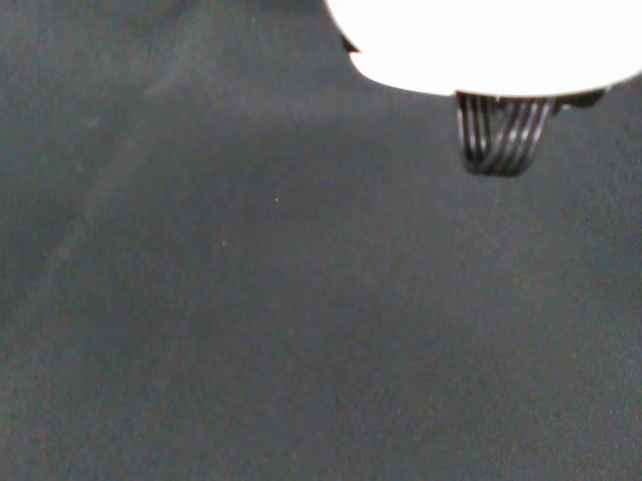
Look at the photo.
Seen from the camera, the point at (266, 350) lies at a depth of 9.0 inches.
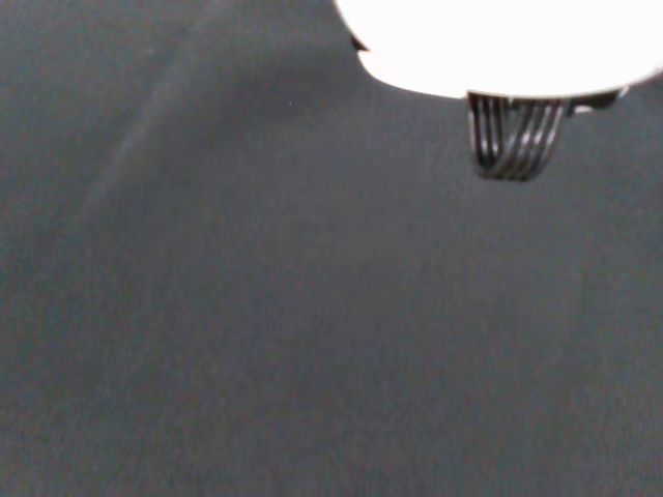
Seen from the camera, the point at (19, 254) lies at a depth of 12.2 inches.
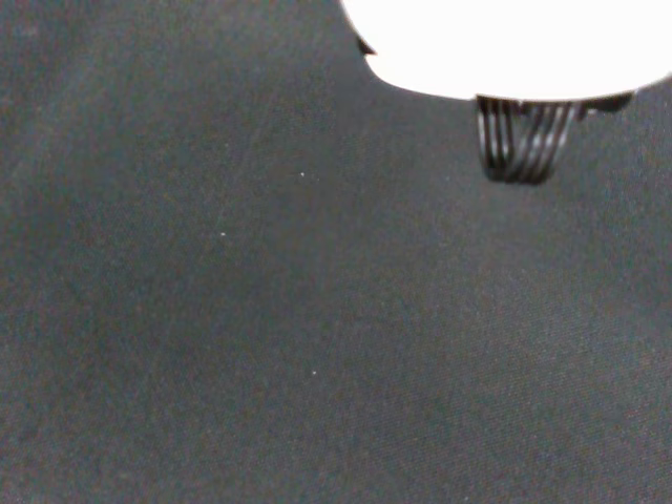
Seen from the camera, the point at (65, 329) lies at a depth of 6.5 inches.
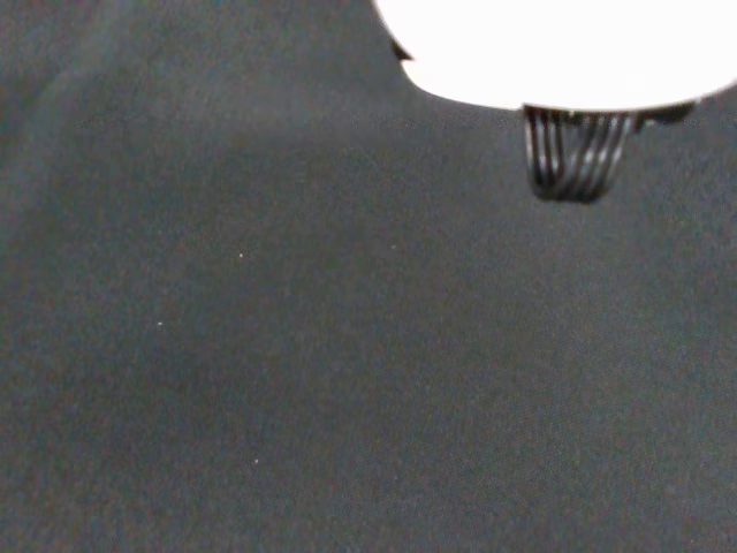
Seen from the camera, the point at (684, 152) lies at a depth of 8.4 inches.
